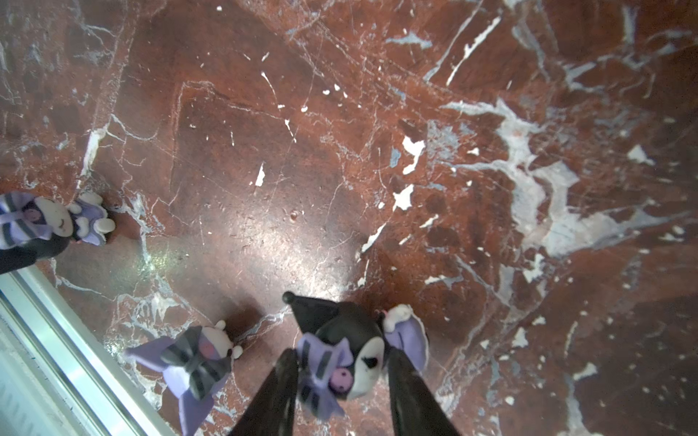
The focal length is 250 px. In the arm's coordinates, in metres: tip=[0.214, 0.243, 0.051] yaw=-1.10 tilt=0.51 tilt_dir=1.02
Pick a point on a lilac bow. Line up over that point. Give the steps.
Lilac bow: at (321, 358)
Going straight down, the gripper lands at: (337, 360)
Gap right in the picture ≈ -0.004 m
Gap up in the picture ≈ 0.003 m
Picture right, in the arm's axes = (cos(yaw), sin(yaw)) = (cos(-1.10), sin(-1.10)) = (0.454, -0.891)
Picture up, in the arm's axes = (-sin(yaw), cos(yaw)) = (0.891, 0.454)
Move = gap right × picture right + gap up × picture up = -0.004 × (0.454, -0.891) + 0.003 × (0.891, 0.454) = (0.001, 0.005) m
Target = tip + move = (0.214, 0.243) + (0.001, 0.005) = (0.215, 0.248) m
Distance to move = √(0.001² + 0.005²) = 0.005 m
Lined up to begin with (within 0.02 m)? 0.005 < 0.02, so yes
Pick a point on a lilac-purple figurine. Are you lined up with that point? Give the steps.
Lilac-purple figurine: at (192, 360)
Going straight down, the gripper lands at: (337, 360)
Gap right in the picture ≈ -0.076 m
Gap up in the picture ≈ -0.015 m
Picture right, in the arm's axes = (cos(yaw), sin(yaw)) = (cos(-1.10), sin(-1.10)) = (0.454, -0.891)
Picture up, in the arm's axes = (-sin(yaw), cos(yaw)) = (0.891, 0.454)
Move = gap right × picture right + gap up × picture up = -0.076 × (0.454, -0.891) + (-0.015) × (0.891, 0.454) = (-0.048, 0.061) m
Target = tip + move = (0.214, 0.243) + (-0.048, 0.061) = (0.166, 0.304) m
Distance to move = √((-0.048)² + 0.061²) = 0.078 m
Lined up (within 0.02 m)? 0.078 ≥ 0.02, so no
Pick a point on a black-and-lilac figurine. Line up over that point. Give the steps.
Black-and-lilac figurine: at (76, 223)
Going straight down, the gripper lands at: (337, 360)
Gap right in the picture ≈ -0.185 m
Gap up in the picture ≈ 0.047 m
Picture right, in the arm's axes = (cos(yaw), sin(yaw)) = (cos(-1.10), sin(-1.10)) = (0.454, -0.891)
Picture up, in the arm's axes = (-sin(yaw), cos(yaw)) = (0.891, 0.454)
Move = gap right × picture right + gap up × picture up = -0.185 × (0.454, -0.891) + 0.047 × (0.891, 0.454) = (-0.042, 0.186) m
Target = tip + move = (0.214, 0.243) + (-0.042, 0.186) = (0.172, 0.429) m
Distance to move = √((-0.042)² + 0.186²) = 0.191 m
Lined up to begin with (within 0.02 m)? 0.191 ≥ 0.02, so no
